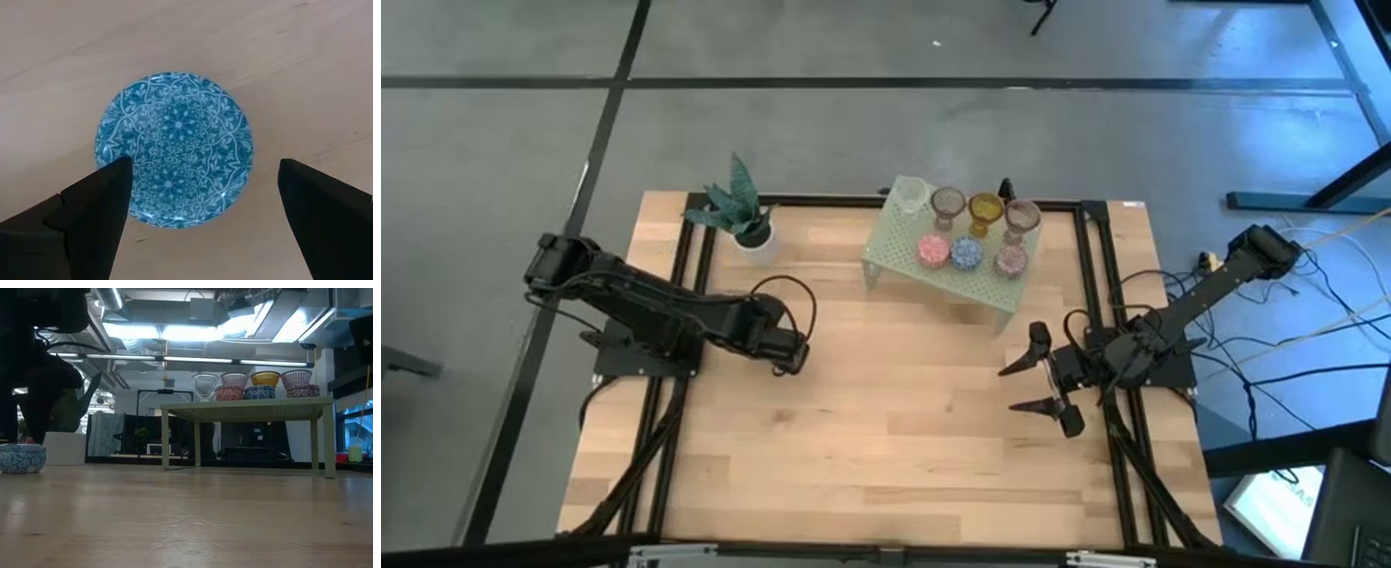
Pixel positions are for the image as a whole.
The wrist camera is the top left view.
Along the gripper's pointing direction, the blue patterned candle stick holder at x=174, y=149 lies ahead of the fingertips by 9 millimeters.
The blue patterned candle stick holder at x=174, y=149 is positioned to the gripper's left.
